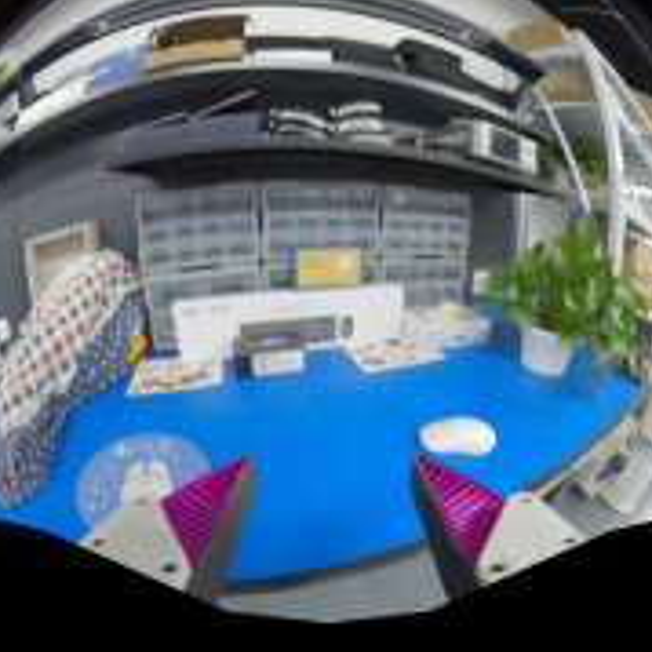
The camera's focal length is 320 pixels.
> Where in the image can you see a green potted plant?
column 577, row 293
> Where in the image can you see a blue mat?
column 304, row 431
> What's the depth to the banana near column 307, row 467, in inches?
no banana visible
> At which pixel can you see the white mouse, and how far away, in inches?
column 460, row 435, 15.8 inches
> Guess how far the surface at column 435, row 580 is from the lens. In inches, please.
31.4 inches
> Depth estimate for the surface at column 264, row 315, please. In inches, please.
26.8 inches
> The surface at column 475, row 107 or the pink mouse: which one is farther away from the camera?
can't see any pink mouse
